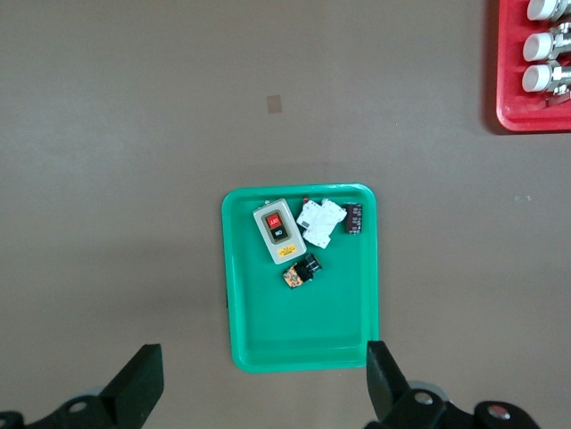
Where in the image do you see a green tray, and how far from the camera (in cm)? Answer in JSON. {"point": [294, 332], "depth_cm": 64.1}
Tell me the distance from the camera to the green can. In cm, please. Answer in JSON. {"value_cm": null}
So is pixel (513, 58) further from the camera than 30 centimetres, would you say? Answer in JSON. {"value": true}
